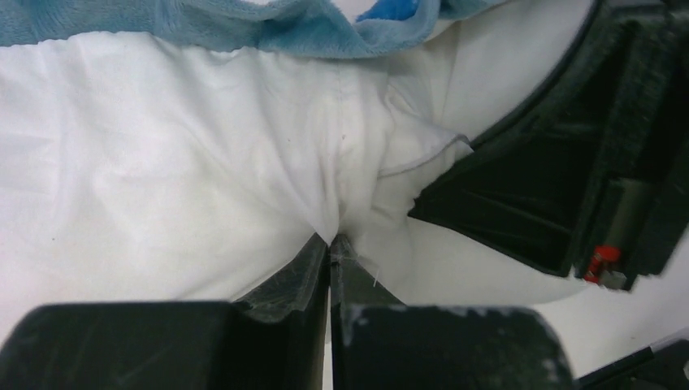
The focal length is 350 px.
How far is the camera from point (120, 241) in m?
0.136

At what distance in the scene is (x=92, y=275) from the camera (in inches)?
5.40

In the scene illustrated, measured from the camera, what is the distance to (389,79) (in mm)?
148

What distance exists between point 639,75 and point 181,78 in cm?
15.0

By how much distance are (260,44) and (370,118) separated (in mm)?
55

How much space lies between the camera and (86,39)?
0.137 m

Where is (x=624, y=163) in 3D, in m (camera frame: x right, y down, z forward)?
(0.085, -0.011, 0.104)

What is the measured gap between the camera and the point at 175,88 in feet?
0.449

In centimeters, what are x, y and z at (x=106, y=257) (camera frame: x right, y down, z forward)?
(-9.3, 2.3, 13.7)

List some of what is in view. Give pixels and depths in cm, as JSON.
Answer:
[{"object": "blue ruffle", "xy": [268, 28], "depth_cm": 13.8}]

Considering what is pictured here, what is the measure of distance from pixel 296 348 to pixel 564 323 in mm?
499

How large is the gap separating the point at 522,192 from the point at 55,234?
0.637 feet

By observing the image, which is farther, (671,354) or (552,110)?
(671,354)

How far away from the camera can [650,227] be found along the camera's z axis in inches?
4.25

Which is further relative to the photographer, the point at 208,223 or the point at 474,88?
the point at 474,88

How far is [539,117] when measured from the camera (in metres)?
0.124

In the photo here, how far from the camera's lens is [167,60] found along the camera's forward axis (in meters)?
0.137

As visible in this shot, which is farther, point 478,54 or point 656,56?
point 478,54
